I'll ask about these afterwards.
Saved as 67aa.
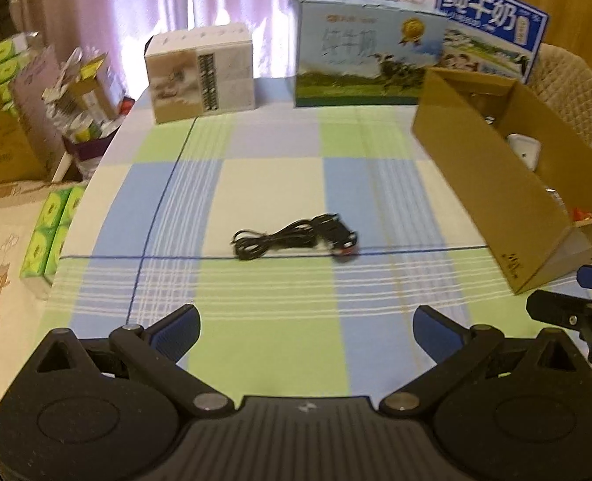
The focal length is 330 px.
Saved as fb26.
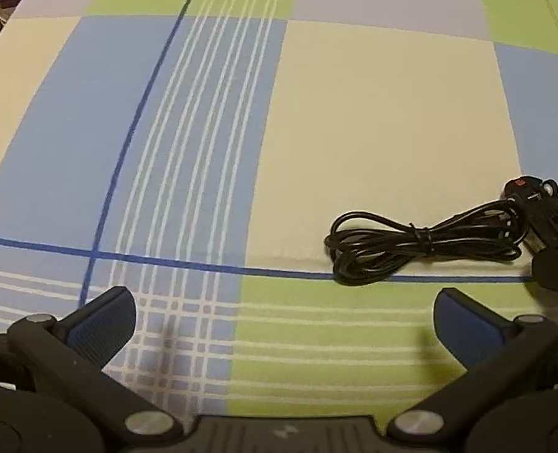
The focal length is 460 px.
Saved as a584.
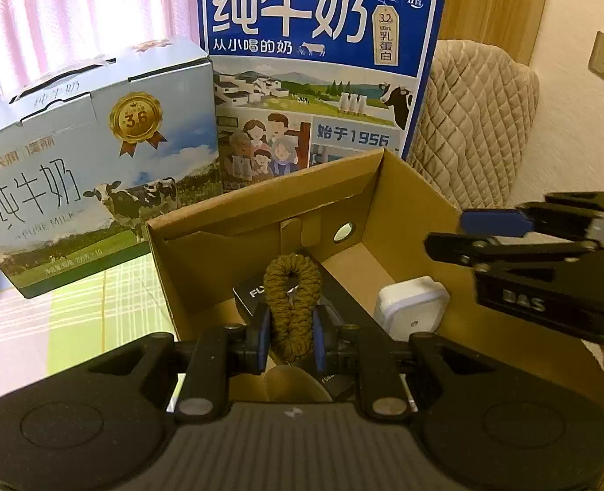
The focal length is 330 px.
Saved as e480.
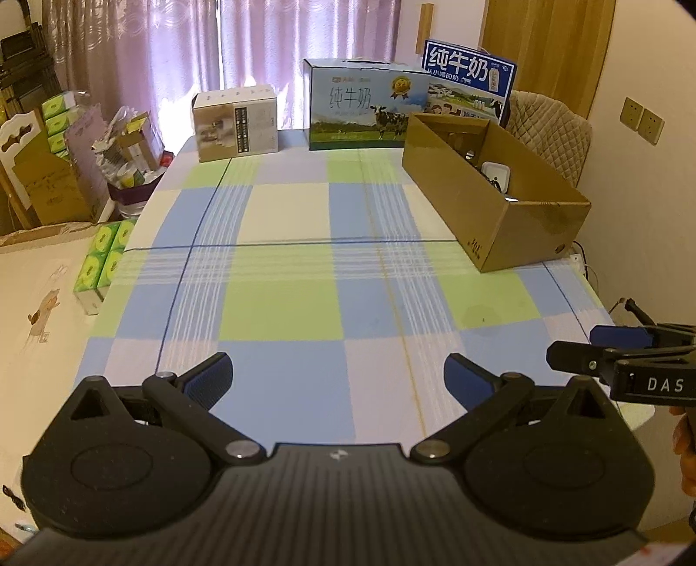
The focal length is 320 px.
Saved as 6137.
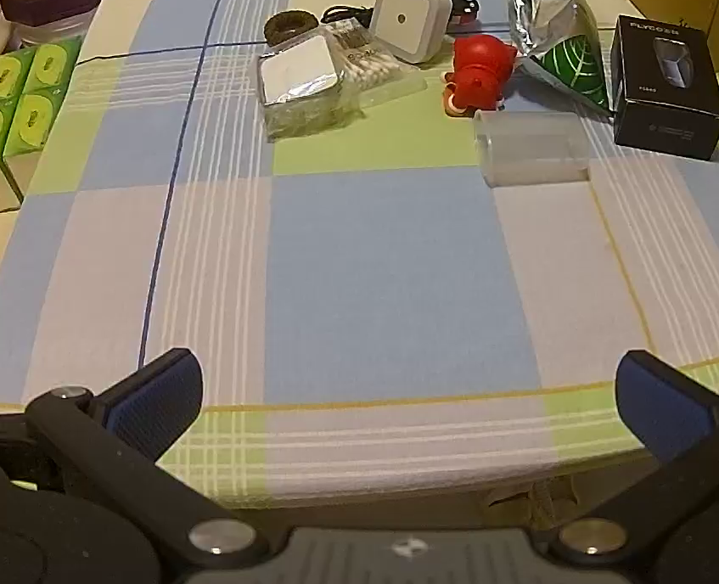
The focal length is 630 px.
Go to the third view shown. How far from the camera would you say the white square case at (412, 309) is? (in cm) 26.8 cm
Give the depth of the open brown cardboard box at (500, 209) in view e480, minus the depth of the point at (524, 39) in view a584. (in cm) -7.1 cm
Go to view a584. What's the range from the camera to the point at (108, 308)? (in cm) 30.0 cm
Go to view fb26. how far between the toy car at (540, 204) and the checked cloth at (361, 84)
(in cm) 12.3 cm
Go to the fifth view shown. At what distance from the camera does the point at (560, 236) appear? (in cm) 38.8 cm
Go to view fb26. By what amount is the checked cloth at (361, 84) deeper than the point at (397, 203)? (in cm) 3.4 cm
